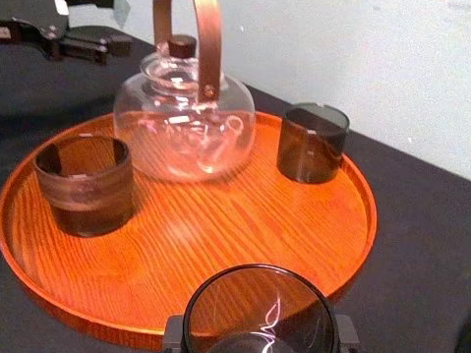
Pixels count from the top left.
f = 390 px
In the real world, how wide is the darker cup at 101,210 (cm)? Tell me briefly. Roughly 6.4 cm.
